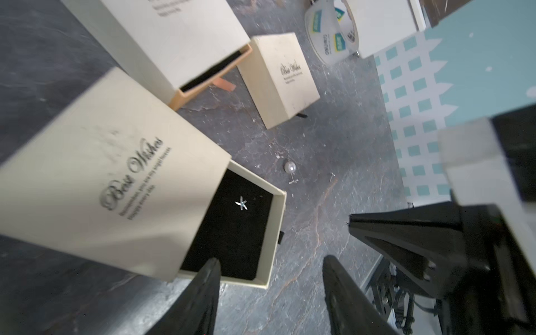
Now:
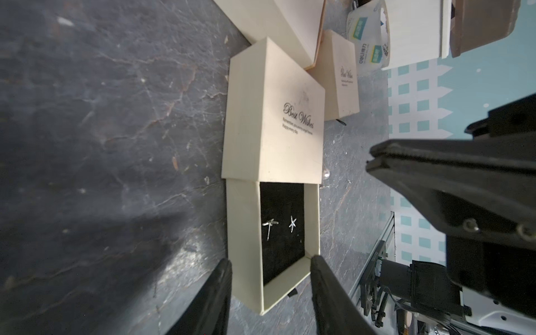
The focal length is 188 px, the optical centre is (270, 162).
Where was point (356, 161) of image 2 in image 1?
[341, 152]
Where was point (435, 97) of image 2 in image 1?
[431, 72]
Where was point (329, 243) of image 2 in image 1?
[313, 240]
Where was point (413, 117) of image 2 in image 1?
[412, 99]
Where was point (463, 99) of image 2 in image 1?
[462, 68]
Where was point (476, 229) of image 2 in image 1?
moved
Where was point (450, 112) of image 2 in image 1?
[450, 85]
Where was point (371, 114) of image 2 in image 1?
[356, 103]
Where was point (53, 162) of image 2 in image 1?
out of view
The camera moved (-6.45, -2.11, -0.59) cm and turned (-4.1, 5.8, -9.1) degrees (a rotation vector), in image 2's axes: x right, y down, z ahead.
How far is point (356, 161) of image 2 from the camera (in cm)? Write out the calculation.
Match in image 1: (341, 152)
Lens distortion: small
With the camera's turn undone = (341, 152) rotated by (4.1, -5.8, 9.1) degrees = (322, 149)
Disparity in x = 322 − 356 = -34 px
Pixels from centre = 322 − 270 = 52 px
Depth = (focal length × move right − pixels from centre × move ahead) / disparity = (188 × (-6.45) − 52 × (-0.59)) / (-34) = (-1212.6 − (-30.68)) / (-34) = -1181.92 / (-34) = 34.8 cm
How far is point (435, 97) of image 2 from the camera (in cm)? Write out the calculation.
Match in image 1: (431, 72)
Lens distortion: small, but non-square pixels can throw off triangulation
Depth by eye ≈ 57.4 cm
